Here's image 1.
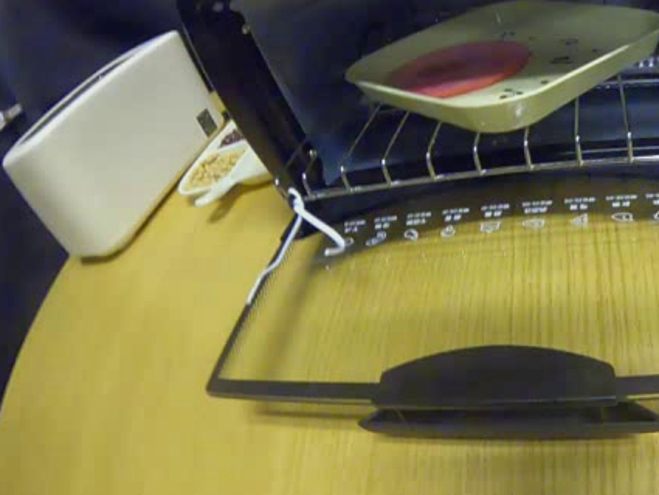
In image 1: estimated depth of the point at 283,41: 24.7 centimetres
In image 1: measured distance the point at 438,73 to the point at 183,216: 28.1 centimetres
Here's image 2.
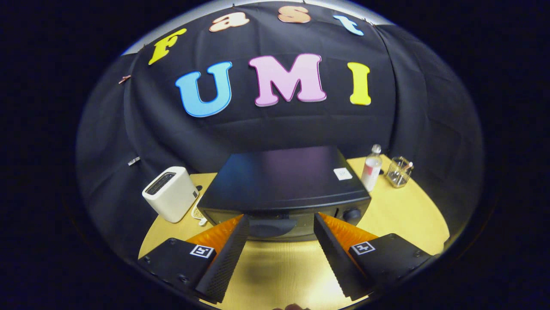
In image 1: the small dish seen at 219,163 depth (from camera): 44.3 centimetres
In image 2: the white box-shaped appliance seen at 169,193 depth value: 34.5 centimetres
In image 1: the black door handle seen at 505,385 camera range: 14.4 centimetres
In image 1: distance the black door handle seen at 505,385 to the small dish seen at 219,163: 36.3 centimetres
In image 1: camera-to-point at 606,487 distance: 13.7 centimetres
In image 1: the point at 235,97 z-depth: 24.2 centimetres
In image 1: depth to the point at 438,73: 23.2 centimetres
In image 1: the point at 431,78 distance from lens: 23.1 centimetres
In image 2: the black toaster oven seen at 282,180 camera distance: 27.0 centimetres
